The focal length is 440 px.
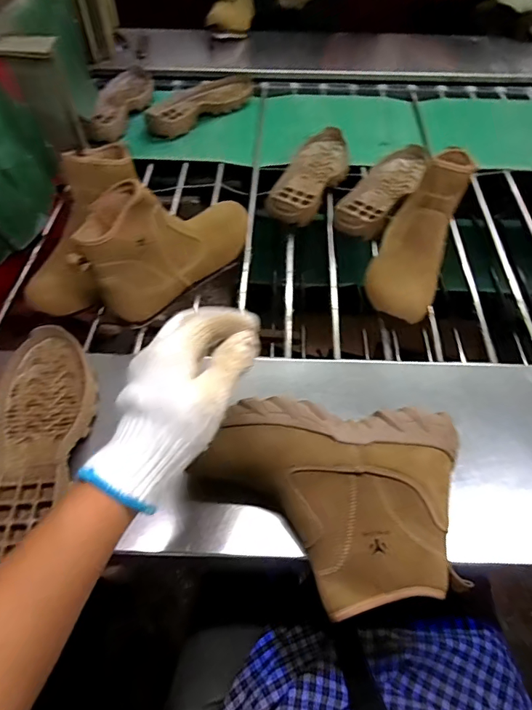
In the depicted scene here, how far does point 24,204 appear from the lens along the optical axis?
675mm

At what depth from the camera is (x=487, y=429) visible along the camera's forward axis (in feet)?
1.705

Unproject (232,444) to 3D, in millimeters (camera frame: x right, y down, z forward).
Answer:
(-31, 83, 409)

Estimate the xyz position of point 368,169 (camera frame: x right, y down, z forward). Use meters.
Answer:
(0.201, -0.361, 0.868)

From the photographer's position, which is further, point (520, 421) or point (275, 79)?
point (275, 79)

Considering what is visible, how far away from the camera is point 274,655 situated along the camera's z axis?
503 millimetres

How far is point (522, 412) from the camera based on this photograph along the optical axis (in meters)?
0.522

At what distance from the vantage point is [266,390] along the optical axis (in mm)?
551

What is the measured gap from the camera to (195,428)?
31.4cm

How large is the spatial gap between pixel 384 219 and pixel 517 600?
0.934 m

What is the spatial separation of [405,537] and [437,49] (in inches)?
52.80

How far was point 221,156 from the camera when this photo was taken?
0.895 m

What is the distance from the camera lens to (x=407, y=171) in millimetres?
850

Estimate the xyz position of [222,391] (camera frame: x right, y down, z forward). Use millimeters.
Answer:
(-32, 26, 325)

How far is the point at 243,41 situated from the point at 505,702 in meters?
1.391

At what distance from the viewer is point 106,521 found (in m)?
0.289

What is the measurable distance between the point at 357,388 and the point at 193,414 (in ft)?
0.928

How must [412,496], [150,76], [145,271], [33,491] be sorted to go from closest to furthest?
[412,496] → [33,491] → [145,271] → [150,76]

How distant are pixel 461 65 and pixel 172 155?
86.3 cm

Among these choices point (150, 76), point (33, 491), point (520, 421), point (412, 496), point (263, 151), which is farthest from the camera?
point (150, 76)

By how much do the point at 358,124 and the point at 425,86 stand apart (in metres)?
0.240

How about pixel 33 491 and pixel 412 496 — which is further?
pixel 33 491

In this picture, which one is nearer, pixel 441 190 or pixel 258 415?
pixel 258 415
